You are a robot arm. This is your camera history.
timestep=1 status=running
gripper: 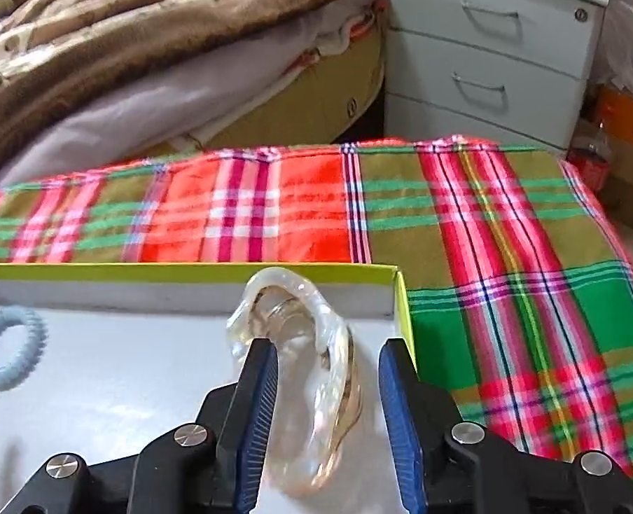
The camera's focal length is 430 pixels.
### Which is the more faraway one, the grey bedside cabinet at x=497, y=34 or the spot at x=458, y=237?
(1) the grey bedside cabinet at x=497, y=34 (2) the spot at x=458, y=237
1

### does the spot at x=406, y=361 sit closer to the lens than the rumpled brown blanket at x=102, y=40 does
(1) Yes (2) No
1

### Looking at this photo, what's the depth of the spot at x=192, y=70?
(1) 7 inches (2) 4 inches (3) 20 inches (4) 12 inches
3

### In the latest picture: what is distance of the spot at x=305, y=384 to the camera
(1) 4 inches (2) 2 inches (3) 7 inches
3

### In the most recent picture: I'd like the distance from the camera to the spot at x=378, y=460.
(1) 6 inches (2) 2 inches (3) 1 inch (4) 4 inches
1

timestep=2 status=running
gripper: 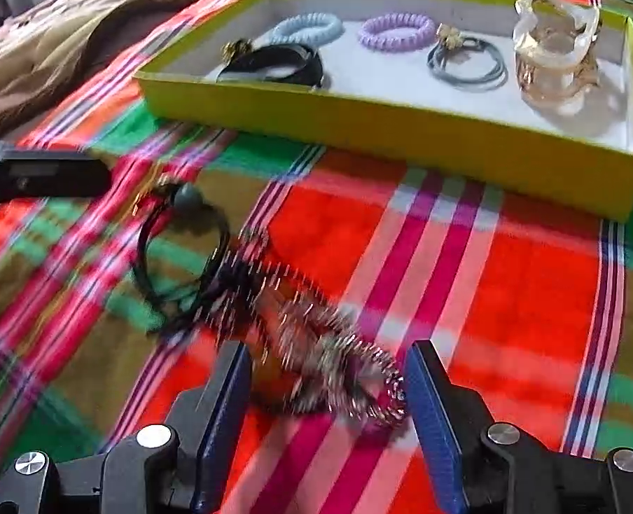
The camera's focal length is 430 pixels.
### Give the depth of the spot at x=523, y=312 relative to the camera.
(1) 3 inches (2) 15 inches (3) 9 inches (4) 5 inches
4

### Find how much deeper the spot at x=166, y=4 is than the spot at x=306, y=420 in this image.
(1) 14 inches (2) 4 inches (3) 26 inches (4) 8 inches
1

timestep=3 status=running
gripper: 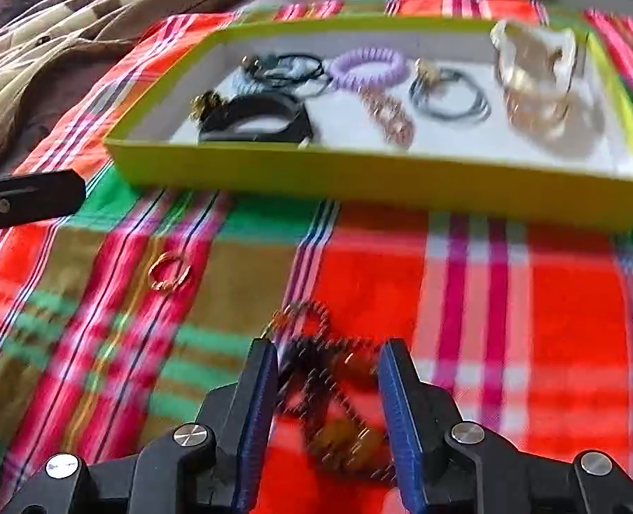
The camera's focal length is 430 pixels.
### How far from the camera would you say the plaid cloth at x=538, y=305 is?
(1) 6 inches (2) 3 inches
1

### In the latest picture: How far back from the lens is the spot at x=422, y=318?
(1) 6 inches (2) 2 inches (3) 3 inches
1

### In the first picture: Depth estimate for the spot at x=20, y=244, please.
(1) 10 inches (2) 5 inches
1

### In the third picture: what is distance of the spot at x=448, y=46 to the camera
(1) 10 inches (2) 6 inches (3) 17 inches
1

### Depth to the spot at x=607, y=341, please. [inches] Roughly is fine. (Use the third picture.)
5 inches

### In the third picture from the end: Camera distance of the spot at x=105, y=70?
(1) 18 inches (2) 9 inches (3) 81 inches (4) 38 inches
1

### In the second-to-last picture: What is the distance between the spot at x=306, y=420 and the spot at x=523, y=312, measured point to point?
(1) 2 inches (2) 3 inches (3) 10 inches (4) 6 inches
2

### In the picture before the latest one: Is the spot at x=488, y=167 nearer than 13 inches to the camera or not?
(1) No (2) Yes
2

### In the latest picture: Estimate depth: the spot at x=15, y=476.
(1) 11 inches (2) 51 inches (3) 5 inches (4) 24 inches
3

